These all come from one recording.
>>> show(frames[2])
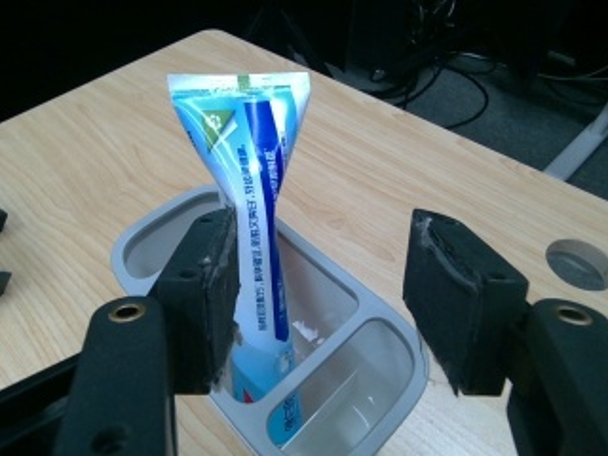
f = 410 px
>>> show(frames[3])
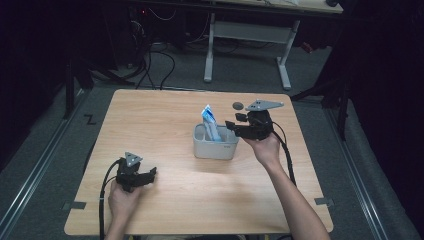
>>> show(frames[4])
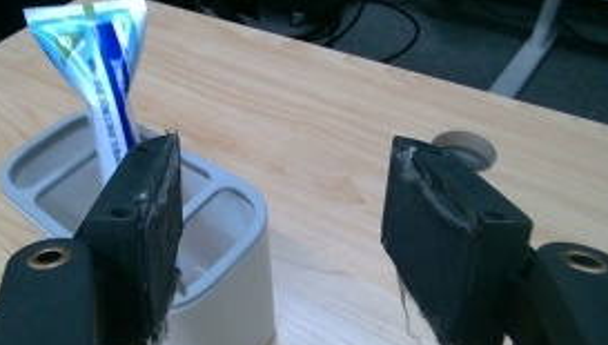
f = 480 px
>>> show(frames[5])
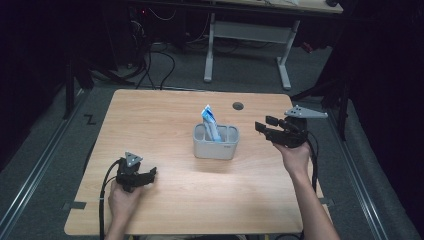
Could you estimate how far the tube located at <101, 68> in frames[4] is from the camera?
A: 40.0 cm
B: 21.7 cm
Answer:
B
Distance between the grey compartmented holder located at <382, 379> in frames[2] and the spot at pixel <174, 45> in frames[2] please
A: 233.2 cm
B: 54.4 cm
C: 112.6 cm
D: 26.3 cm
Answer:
B
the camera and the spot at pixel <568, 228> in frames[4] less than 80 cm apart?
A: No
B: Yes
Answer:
B
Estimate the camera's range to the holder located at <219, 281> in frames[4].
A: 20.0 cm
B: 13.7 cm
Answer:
A
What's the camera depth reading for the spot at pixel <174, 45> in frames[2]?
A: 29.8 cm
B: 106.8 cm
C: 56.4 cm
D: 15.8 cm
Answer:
C
